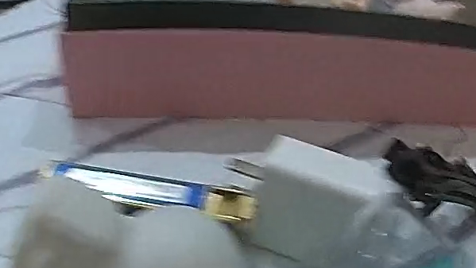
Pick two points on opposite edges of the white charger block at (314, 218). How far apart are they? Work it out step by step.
Real size ≈ 3.9 cm
Edge pixels: (300, 263), (337, 153)
Apparent size = √((337 - 300)² + (263 - 153)²) = 116 px
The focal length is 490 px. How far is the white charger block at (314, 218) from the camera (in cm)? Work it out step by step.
Depth = focal length · real size / apparent size = 490 · 3.9 / 116 = 16.5 cm
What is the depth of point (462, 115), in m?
0.238
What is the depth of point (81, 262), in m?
0.117
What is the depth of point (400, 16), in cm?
20.2
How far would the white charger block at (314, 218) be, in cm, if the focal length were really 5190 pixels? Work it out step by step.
Depth = focal length · real size / apparent size = 5190 · 3.9 / 116 = 174.5 cm
